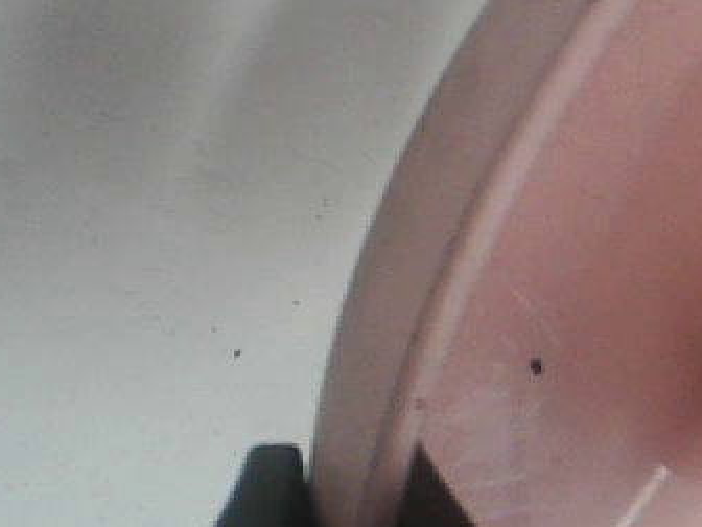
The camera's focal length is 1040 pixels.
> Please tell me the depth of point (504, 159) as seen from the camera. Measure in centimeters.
It's roughly 8.4 centimeters from the lens.
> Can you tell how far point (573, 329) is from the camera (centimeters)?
13.7 centimeters.
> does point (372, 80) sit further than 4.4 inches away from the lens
Yes.
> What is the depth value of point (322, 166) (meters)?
Around 0.228 meters.
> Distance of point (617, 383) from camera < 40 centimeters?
Yes.
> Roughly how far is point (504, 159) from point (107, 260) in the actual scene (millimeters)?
Looks like 141 millimeters.
